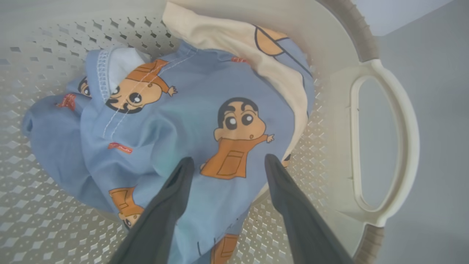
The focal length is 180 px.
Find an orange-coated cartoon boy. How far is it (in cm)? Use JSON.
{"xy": [240, 131], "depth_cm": 10.2}
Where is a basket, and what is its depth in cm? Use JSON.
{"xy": [56, 231], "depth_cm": 14.9}
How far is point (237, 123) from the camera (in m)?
0.100
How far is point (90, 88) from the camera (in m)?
0.129
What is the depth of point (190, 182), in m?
0.097
